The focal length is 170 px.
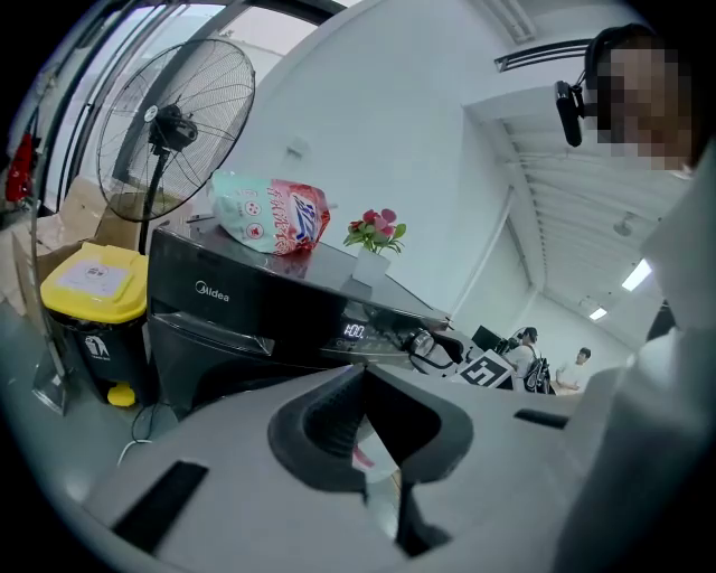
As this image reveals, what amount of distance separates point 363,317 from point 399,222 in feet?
3.296

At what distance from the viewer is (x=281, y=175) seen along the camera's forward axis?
73.9 cm

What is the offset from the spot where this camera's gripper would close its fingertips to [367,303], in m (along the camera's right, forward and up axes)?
(0.002, 0.145, 0.023)

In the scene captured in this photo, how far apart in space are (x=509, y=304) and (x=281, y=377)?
4.317m

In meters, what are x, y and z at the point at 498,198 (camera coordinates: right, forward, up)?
(1.523, 1.443, 0.943)

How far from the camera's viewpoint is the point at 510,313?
3210mm

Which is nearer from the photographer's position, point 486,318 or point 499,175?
point 499,175

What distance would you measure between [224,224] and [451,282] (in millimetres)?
1793

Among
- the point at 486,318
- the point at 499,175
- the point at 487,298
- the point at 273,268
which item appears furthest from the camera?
the point at 486,318

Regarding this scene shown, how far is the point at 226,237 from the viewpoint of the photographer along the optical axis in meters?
0.208

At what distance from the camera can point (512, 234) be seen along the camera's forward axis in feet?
6.610

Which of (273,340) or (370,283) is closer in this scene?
(273,340)

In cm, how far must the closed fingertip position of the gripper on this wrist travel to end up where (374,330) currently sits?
17.1

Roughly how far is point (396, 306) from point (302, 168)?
0.878m

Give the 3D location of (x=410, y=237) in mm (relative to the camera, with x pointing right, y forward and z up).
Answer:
(360, 1185, 336)

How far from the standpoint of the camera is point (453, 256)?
1463mm

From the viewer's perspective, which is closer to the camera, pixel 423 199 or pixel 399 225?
pixel 399 225

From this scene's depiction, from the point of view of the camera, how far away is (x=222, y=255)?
0.159 metres

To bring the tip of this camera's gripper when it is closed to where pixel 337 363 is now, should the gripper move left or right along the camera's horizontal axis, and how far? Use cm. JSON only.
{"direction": "left", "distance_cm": 4.8}

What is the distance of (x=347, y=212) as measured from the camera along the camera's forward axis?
950 millimetres

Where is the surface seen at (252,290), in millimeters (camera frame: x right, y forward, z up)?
(-131, 184, -8)

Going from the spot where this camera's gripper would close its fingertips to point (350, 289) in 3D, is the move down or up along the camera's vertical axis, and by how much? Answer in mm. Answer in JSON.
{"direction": "up", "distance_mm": 44}

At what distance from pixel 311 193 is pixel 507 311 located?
4.370 m

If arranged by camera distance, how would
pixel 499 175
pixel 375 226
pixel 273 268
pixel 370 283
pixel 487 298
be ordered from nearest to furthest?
pixel 273 268
pixel 375 226
pixel 370 283
pixel 499 175
pixel 487 298

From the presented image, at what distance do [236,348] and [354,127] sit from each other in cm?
113.3

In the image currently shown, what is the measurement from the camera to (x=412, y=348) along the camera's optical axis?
0.336m

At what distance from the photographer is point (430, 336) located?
351 millimetres
